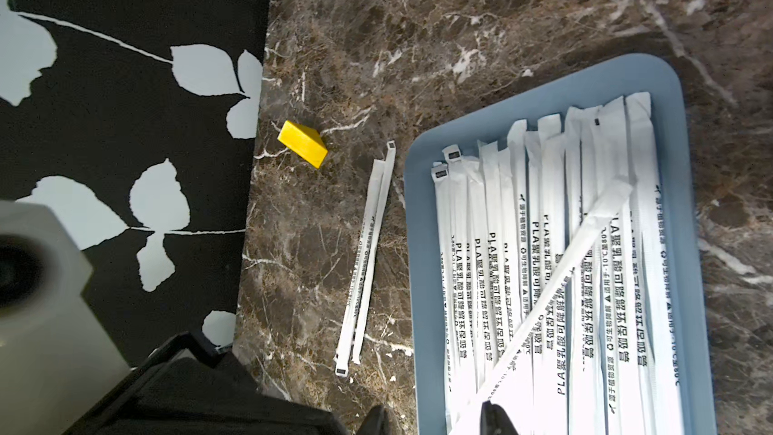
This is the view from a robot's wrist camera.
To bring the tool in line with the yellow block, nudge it left.
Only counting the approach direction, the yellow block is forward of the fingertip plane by 33.6 cm.
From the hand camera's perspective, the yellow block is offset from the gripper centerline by 2.4 cm up.
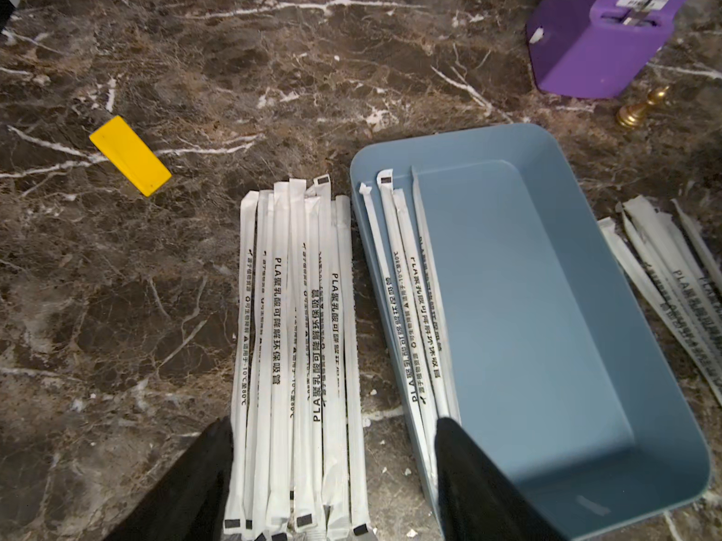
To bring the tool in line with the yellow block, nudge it left.
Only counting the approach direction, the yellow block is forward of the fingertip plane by 20.6 cm.
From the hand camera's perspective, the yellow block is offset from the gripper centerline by 5.2 cm up.
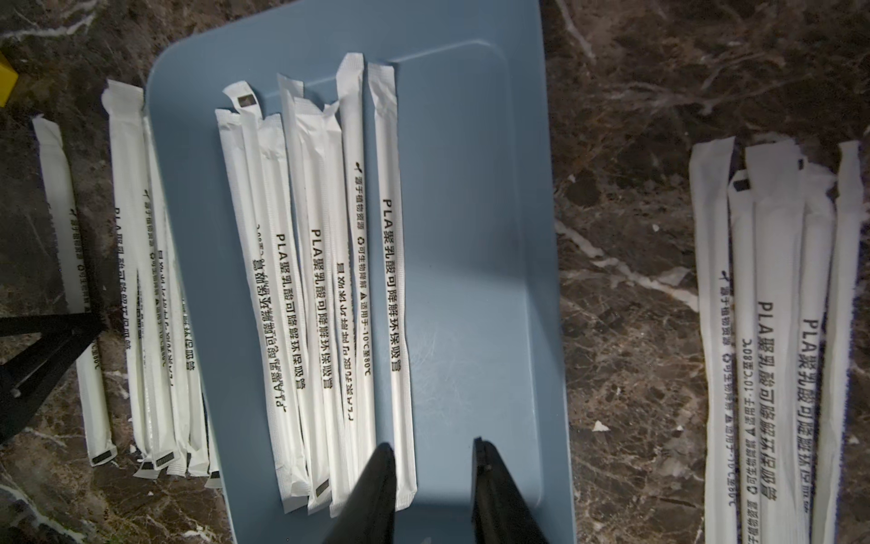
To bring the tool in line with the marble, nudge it right.
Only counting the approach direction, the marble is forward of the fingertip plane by 10.6 cm.
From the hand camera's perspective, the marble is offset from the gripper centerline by 10.4 cm up.
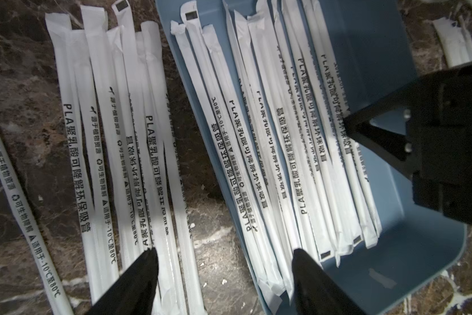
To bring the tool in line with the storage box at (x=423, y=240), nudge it right.
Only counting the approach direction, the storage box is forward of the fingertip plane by 6.0 cm.
